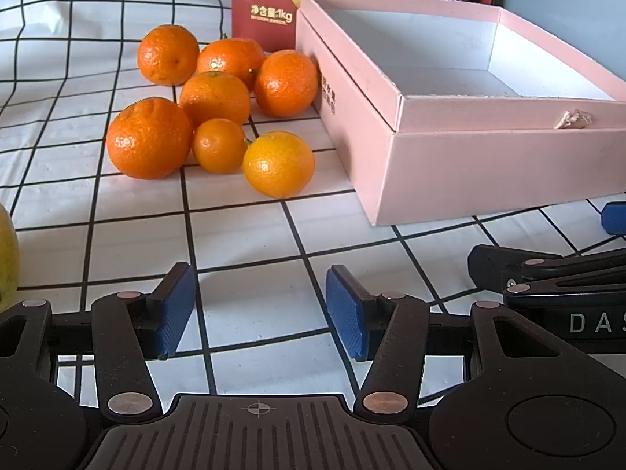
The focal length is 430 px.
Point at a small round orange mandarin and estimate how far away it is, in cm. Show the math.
Location: (218, 144)
Edges: (219, 118), (219, 173)
Apparent size = 173 - 118 = 55 px
Physical size ≈ 2.8 cm
Distance from the camera = focal length · physical size / apparent size = 430 · 2.8 / 55 = 21.9 cm
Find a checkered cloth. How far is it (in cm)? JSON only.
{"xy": [0, 30], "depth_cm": 32.9}
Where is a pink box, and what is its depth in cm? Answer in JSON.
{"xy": [444, 103], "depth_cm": 16.5}
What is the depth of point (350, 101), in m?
0.220
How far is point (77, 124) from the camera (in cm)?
28.1
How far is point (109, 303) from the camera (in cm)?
9.3
